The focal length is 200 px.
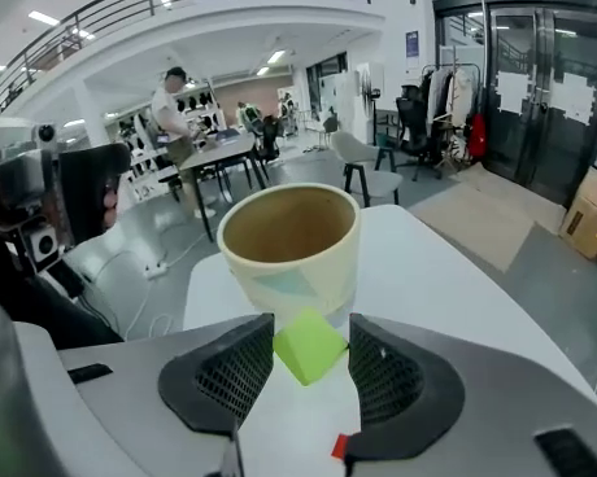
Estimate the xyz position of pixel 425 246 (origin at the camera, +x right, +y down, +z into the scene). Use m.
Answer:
(0.286, 0.023, 0.396)

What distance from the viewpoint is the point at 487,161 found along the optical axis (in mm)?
2062

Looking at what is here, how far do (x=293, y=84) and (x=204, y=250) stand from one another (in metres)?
5.288

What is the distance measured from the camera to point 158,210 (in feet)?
8.780

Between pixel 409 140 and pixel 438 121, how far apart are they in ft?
2.144

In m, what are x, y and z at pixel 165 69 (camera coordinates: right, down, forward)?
(-3.153, -3.785, 3.105)

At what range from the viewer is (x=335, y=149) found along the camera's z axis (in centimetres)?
129.3

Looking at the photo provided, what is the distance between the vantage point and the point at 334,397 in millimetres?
224

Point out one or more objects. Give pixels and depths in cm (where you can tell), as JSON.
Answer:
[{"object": "round cream container", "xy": [290, 245], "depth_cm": 36.7}, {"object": "lime-green block", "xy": [310, 346]}]

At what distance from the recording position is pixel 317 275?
19.0 centimetres

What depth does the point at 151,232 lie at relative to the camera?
7.210ft

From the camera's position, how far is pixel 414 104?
1.672 meters

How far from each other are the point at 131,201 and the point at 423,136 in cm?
478.4

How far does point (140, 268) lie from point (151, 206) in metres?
1.709

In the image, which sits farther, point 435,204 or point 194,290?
point 435,204

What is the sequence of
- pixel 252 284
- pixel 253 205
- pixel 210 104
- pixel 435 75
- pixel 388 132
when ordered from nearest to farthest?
pixel 252 284 < pixel 253 205 < pixel 435 75 < pixel 210 104 < pixel 388 132

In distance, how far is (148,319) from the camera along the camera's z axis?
122.2 centimetres

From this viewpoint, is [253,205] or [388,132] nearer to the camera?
[253,205]
